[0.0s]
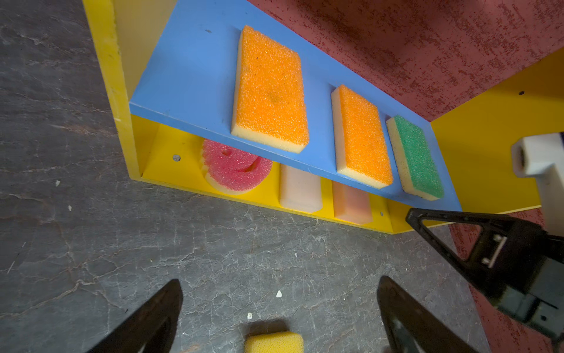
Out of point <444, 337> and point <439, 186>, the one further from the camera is point <439, 186>.
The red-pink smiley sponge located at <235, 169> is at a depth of 27 cm.
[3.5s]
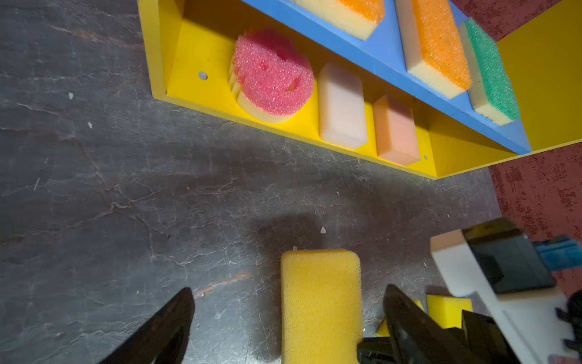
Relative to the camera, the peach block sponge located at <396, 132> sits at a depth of 34 cm.
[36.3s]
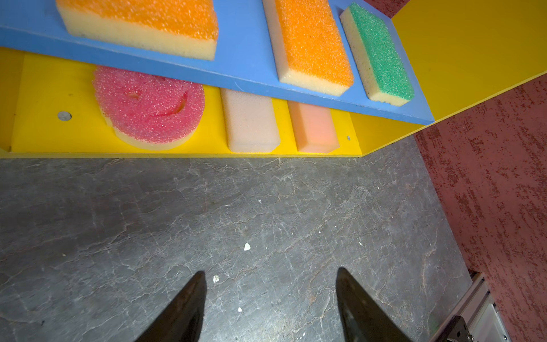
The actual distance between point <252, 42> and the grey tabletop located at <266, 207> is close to 19 cm.
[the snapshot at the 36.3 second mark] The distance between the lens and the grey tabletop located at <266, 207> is 28 cm.
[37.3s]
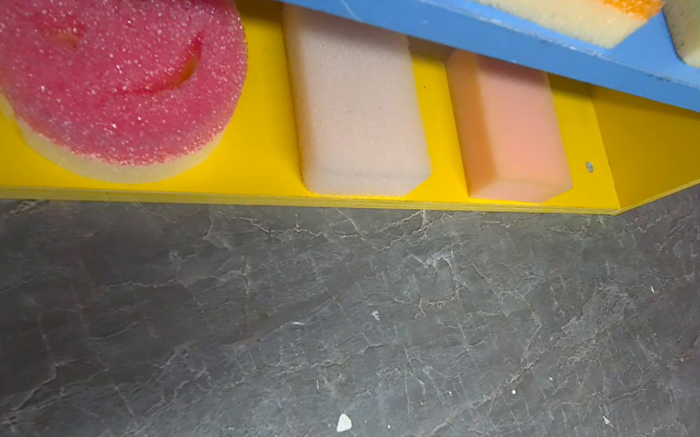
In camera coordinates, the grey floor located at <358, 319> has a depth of 24 cm.
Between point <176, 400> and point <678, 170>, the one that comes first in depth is point <176, 400>.
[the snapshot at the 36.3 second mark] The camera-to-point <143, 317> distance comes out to 18 cm.
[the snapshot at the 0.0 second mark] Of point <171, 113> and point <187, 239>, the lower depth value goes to point <171, 113>.
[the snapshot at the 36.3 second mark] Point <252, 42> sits 15 cm from the camera.
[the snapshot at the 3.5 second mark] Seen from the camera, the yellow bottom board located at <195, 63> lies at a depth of 23 cm.
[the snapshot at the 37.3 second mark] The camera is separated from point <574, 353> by 30 cm.
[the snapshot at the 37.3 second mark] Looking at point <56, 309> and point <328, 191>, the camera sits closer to point <56, 309>.
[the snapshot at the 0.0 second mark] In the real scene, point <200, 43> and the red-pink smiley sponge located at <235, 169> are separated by 14 cm, point to point.
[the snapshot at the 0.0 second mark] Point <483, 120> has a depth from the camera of 35 cm.
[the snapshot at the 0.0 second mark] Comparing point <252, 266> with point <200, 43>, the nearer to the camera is point <200, 43>.
